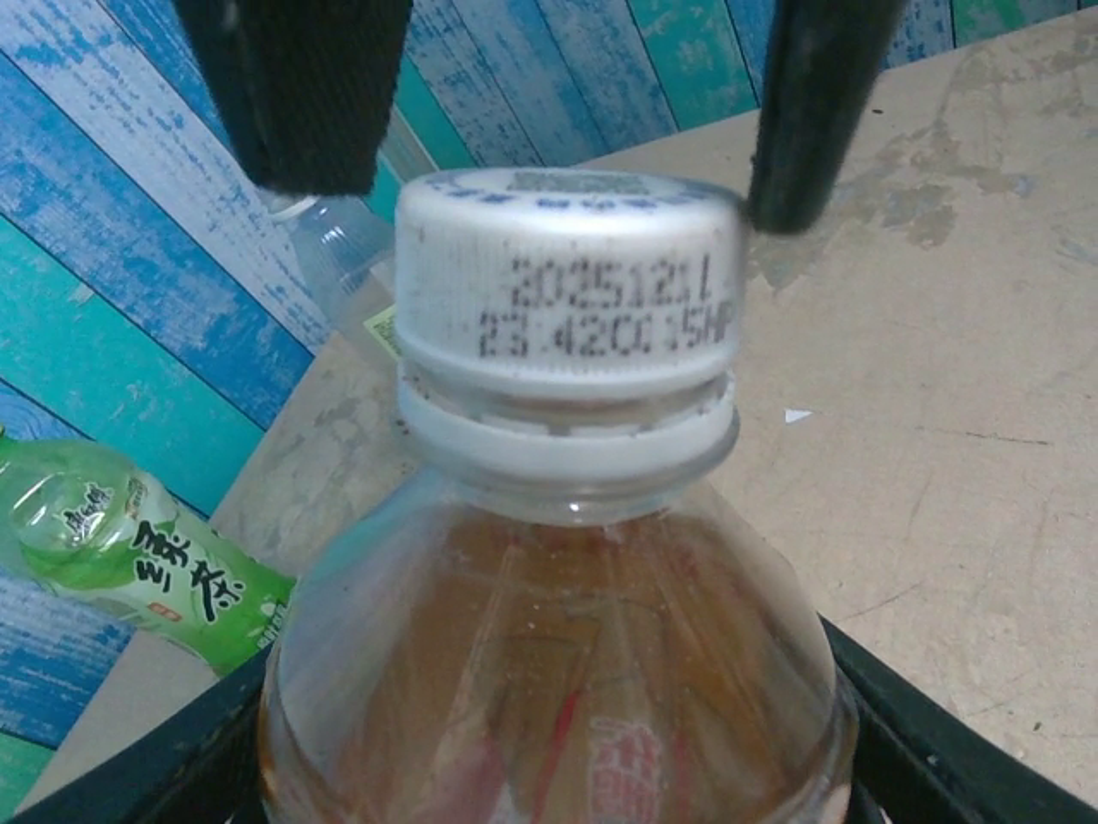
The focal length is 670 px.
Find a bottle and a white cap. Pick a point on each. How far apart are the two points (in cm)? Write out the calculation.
Bottle: at (93, 527), depth ≈ 29.5 cm
White cap: at (555, 284), depth ≈ 4.5 cm
Offset across the image ≈ 21.3 cm
Depth offset = 29.5 − 4.5 = 25.0 cm
Total distance = √(offset across the image² + depth offset²) = √(21.3² + 25.0²) = 32.8 cm
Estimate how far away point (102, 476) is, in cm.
30.1
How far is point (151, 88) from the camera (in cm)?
57.0
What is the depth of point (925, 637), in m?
0.255
